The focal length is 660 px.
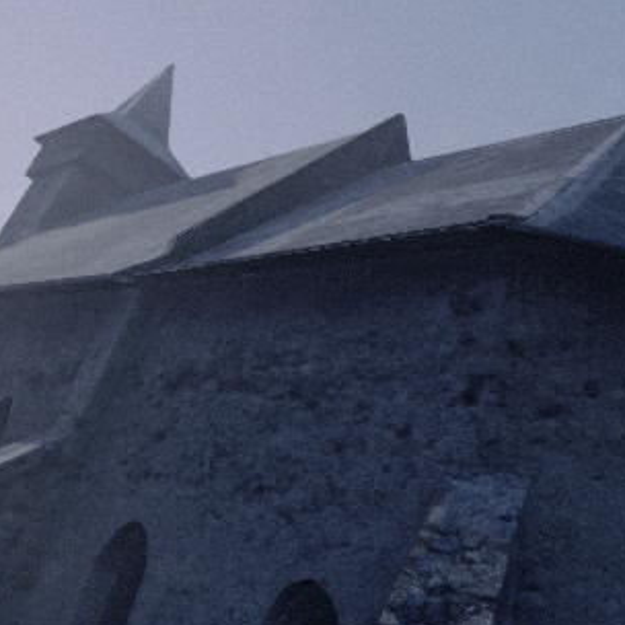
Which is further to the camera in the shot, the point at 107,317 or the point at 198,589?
the point at 107,317

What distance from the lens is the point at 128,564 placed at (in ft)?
28.1

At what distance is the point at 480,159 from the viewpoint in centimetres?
1098

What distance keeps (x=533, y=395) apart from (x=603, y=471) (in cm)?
82

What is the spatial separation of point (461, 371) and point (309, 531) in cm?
206

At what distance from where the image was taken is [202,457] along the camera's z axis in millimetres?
8167

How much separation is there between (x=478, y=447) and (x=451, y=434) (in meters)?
0.30

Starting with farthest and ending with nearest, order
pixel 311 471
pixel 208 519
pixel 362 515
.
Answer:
pixel 208 519
pixel 311 471
pixel 362 515

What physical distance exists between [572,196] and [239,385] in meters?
4.47

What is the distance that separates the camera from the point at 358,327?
729 centimetres

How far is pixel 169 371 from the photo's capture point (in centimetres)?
941

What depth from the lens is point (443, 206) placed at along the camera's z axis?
819cm

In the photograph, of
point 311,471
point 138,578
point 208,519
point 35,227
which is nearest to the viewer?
point 311,471

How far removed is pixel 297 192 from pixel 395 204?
11.5 feet

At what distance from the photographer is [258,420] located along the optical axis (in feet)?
25.5

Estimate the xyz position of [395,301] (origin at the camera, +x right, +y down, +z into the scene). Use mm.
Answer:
(917, -145, 7074)

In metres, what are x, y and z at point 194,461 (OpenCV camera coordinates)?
(-1.28, 1.62, 8.24)

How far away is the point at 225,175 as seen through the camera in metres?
18.0

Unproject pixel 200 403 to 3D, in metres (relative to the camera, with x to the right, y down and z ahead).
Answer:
(-1.29, 1.03, 8.63)

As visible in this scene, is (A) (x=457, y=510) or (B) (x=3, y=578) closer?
(A) (x=457, y=510)

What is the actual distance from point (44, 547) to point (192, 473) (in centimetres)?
253

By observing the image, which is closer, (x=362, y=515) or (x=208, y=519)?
(x=362, y=515)

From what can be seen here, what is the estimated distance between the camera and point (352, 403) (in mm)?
6909
